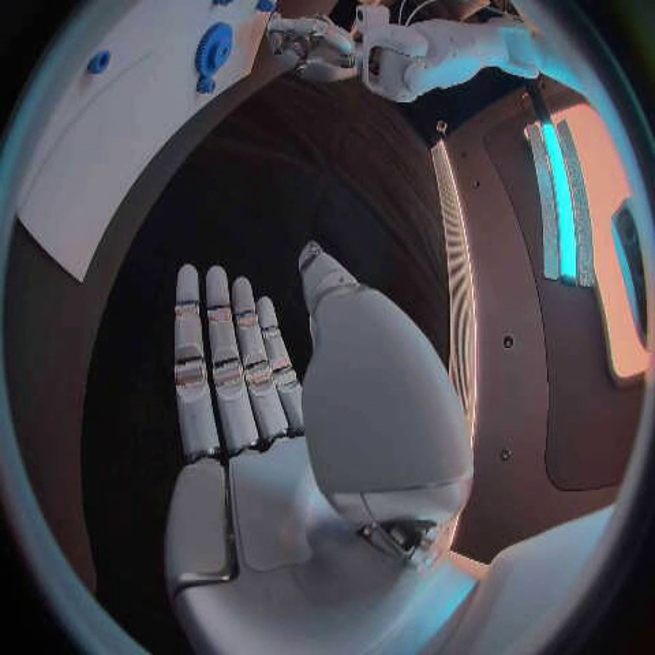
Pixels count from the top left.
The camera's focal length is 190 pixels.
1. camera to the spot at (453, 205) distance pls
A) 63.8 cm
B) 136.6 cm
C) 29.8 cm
B) 136.6 cm
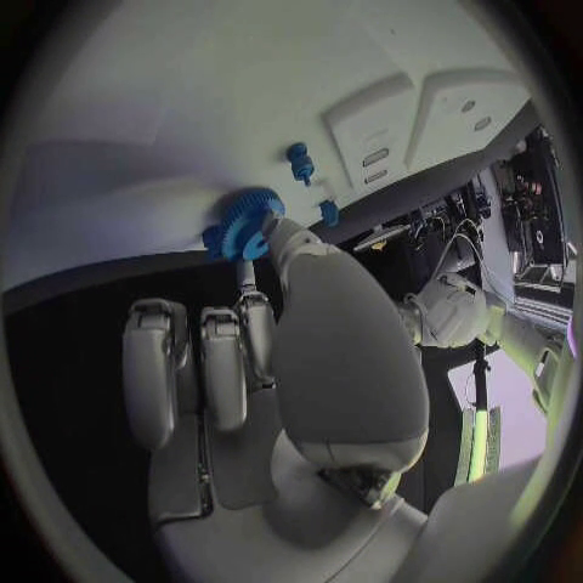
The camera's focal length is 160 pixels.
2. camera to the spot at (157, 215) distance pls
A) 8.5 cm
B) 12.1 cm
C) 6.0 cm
A) 8.5 cm
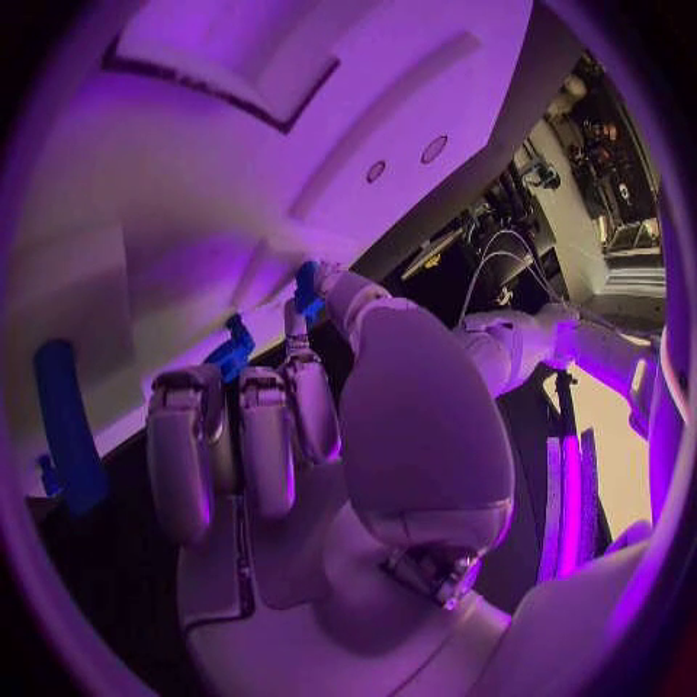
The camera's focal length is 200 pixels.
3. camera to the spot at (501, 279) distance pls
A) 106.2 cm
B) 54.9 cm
A) 106.2 cm
